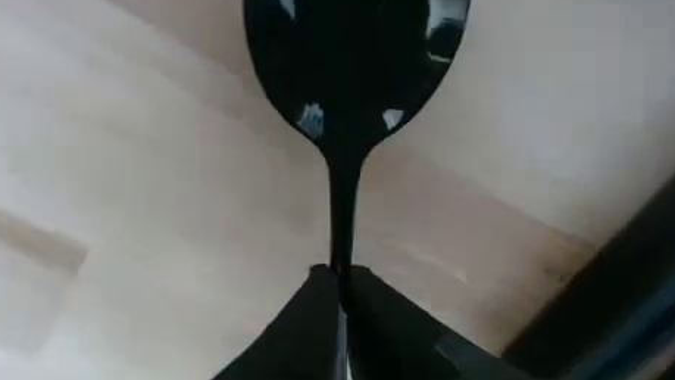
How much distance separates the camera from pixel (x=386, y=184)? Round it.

12 cm

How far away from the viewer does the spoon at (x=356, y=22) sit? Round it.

9 cm

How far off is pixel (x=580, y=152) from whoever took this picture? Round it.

13 cm

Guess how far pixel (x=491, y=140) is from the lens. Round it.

12 cm

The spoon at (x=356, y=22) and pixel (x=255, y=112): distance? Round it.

3 cm

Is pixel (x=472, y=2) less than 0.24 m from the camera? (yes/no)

Yes

